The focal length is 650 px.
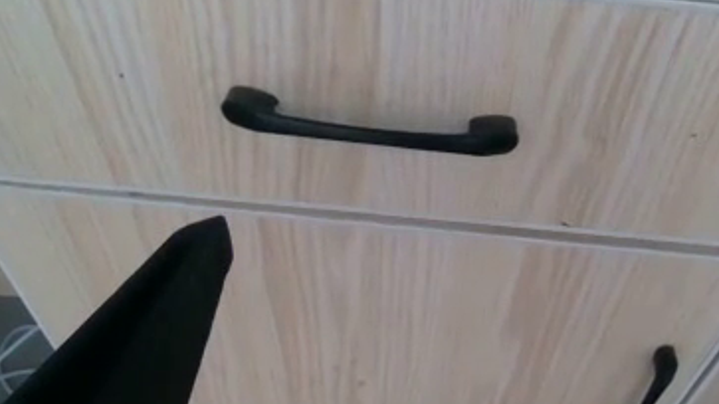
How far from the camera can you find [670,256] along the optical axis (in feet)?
0.993

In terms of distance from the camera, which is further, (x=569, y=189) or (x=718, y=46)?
(x=569, y=189)

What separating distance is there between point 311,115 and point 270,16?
0.143 feet

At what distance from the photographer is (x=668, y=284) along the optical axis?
31.6 centimetres

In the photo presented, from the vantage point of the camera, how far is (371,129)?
0.842 ft

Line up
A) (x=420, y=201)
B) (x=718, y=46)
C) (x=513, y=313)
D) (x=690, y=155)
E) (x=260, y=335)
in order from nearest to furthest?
(x=718, y=46)
(x=690, y=155)
(x=420, y=201)
(x=513, y=313)
(x=260, y=335)

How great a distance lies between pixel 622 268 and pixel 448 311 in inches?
3.86

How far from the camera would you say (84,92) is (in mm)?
292

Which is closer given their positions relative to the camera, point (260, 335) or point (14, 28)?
point (14, 28)

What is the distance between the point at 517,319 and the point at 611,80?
0.520 ft

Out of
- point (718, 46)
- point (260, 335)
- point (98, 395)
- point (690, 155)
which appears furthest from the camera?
point (260, 335)

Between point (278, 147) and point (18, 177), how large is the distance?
134 millimetres

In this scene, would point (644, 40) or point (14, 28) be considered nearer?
point (644, 40)

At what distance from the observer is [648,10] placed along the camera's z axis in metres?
0.222

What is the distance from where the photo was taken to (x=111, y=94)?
0.951 ft

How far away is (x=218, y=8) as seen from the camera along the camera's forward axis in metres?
0.253

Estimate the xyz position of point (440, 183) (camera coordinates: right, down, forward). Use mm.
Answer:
(37, -8, 292)

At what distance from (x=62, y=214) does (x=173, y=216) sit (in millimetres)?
59

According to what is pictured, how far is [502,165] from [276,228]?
0.389ft

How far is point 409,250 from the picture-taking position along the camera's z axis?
327mm

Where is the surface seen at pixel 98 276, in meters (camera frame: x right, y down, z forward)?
(-0.145, 0.043, 0.386)

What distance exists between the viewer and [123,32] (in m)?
0.267

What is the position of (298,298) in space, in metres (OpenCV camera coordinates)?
(-0.033, 0.055, 0.371)
